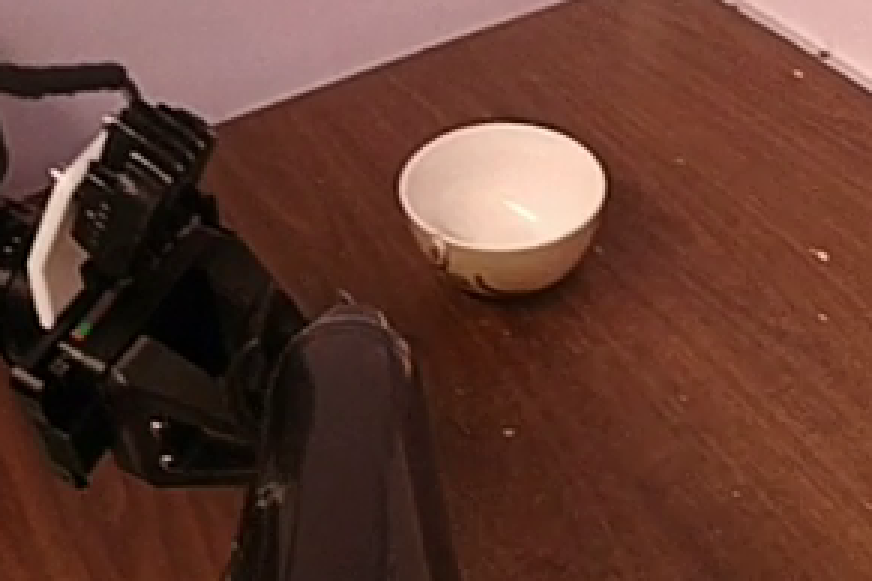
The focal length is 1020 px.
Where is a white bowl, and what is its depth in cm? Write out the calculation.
Pixel: (498, 202)
Edges: (406, 209), (597, 209)
Size in pixels = 597 - 406 = 191 px
Real size ≈ 11.0 cm
Depth = focal length · real size / size in pixels = 1020 · 11.0 / 191 = 58.7 cm
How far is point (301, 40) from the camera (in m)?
0.841
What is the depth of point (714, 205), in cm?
62.6
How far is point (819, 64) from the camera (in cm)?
73.6
